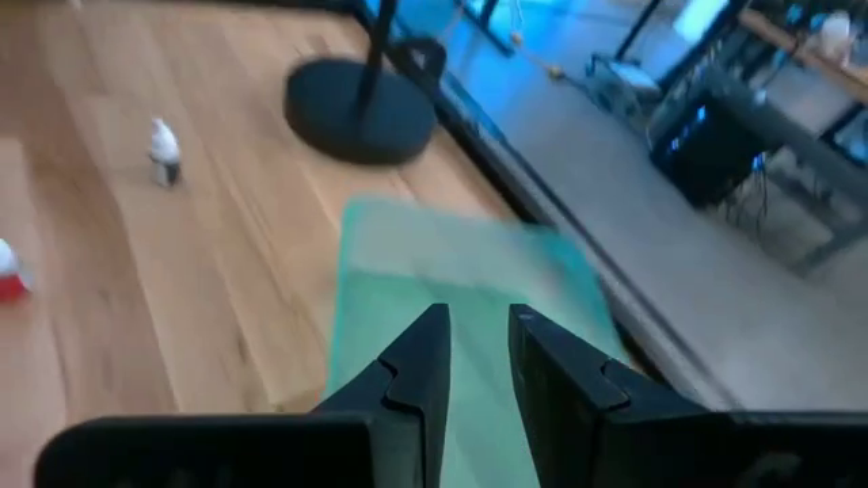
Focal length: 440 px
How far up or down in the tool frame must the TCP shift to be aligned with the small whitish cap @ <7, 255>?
2.8 centimeters down
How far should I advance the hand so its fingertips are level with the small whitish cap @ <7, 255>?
11.2 centimeters
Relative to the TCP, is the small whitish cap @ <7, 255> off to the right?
No
